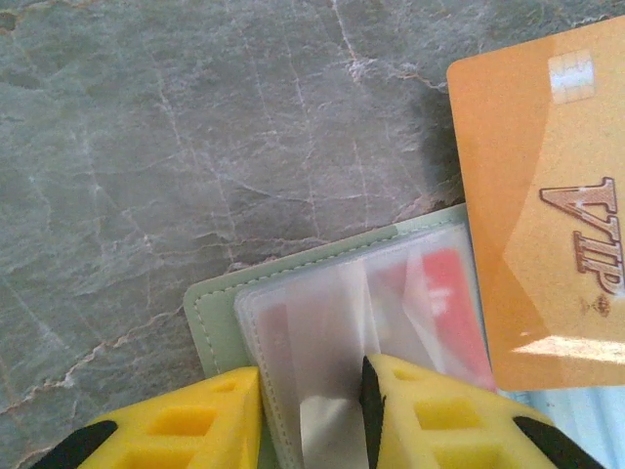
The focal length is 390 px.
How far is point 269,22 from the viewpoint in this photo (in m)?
0.100

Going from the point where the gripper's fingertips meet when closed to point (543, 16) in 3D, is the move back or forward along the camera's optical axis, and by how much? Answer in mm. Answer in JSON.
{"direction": "forward", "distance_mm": 18}

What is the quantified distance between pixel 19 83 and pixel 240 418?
0.093m

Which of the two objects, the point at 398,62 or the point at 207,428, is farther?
the point at 398,62

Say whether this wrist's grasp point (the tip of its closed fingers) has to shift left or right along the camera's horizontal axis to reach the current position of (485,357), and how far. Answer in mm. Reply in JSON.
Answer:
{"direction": "right", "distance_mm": 45}

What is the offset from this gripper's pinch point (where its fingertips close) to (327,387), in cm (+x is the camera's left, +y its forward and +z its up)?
(-0.4, 0.2, -0.3)

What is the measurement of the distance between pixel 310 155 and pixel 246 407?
0.062 meters

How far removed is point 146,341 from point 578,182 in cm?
11.0

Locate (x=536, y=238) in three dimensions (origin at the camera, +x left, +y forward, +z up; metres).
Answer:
(-0.055, 0.092, -0.001)

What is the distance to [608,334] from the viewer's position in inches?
3.55

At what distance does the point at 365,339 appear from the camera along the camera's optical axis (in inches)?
3.79

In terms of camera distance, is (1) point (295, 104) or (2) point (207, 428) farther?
(1) point (295, 104)

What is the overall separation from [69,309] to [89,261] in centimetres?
1.3

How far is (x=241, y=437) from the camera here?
0.068m

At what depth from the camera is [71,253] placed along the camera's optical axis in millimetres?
93

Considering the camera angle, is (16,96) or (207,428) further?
(16,96)

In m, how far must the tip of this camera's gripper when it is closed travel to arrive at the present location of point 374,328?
0.019

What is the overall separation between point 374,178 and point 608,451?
96 mm

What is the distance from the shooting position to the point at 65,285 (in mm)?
93

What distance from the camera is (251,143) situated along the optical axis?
0.326ft

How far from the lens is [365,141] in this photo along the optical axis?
0.104 m

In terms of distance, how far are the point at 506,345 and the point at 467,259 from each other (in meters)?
0.023

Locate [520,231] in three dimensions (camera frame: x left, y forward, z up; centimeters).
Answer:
(-5.2, 9.3, 0.1)

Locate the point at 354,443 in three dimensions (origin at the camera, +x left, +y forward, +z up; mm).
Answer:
(-12, 96, -52)

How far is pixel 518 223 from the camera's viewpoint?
0.093m
